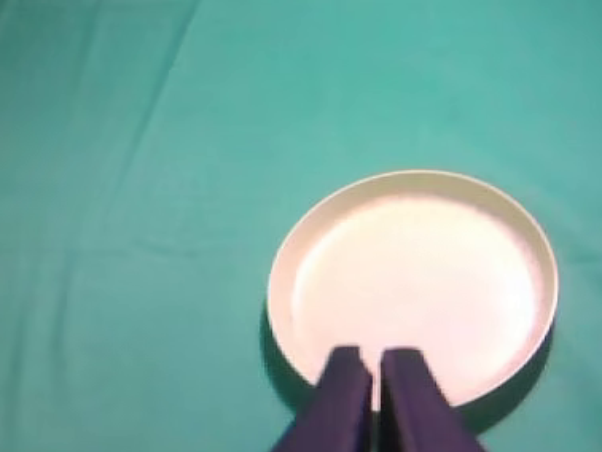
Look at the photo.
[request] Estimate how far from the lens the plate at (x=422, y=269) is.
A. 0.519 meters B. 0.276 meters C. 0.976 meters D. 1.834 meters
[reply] A. 0.519 meters
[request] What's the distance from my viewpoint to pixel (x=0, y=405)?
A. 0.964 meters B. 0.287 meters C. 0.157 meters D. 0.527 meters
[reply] D. 0.527 meters
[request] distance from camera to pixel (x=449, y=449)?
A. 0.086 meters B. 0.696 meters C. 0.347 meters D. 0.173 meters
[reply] A. 0.086 meters
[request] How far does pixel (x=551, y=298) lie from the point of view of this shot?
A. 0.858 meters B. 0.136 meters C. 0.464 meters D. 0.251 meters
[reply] C. 0.464 meters
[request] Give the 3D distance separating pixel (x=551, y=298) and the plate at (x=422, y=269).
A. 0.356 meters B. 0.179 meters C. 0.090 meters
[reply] C. 0.090 meters
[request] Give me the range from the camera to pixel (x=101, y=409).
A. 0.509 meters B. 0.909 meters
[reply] A. 0.509 meters
